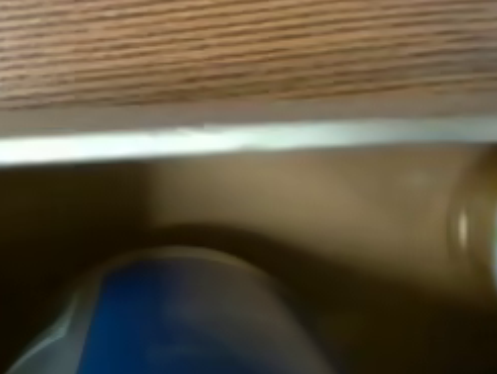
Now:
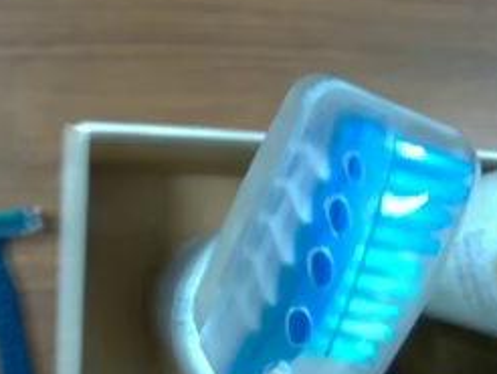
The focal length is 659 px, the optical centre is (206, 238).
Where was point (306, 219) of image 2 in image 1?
moved
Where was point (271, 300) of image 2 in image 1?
moved
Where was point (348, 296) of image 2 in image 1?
moved
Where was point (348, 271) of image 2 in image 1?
moved
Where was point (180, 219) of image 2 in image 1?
[161, 192]
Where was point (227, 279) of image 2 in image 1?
moved
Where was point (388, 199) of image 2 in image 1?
moved
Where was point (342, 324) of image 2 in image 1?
moved
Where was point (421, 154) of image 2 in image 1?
moved
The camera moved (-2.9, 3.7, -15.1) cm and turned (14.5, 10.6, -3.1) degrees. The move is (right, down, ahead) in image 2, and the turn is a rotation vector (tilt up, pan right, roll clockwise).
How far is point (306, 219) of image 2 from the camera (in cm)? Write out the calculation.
Same point in image 1: it moved, so can't triangulate
Estimated depth ~ 7.2 cm
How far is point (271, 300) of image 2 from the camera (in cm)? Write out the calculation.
Same point in image 1: it moved, so can't triangulate
Estimated depth ~ 7.5 cm
